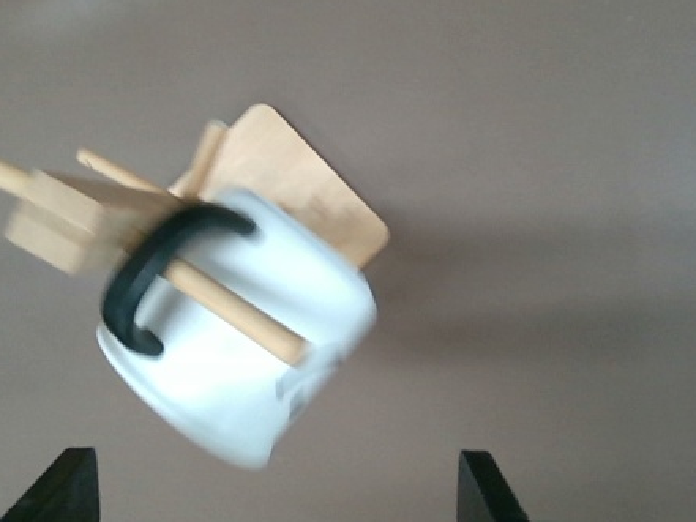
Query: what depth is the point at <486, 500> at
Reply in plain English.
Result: Somewhere near 127 mm.
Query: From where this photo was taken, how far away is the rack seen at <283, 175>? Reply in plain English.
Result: That's 516 mm.
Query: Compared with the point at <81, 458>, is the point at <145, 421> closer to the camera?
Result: No.
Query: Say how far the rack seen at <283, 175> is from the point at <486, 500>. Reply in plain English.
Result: ~416 mm
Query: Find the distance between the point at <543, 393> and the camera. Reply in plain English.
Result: 522 mm or so.
